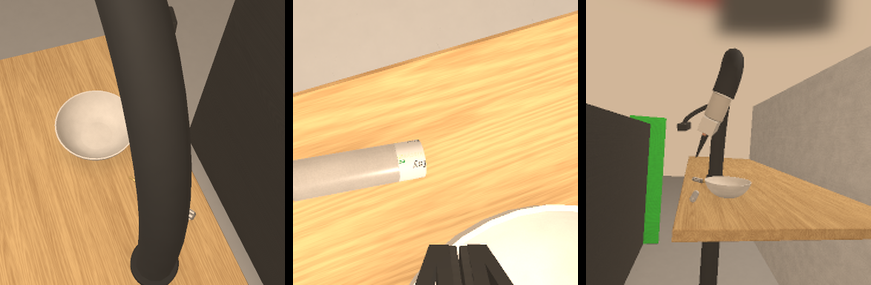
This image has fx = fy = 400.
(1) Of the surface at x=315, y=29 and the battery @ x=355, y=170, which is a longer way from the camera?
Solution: the surface at x=315, y=29
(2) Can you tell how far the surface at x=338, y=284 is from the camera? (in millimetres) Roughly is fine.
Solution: 227 millimetres
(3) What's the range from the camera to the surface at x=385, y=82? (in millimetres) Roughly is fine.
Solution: 220 millimetres
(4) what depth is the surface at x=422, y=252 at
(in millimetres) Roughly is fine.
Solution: 239 millimetres
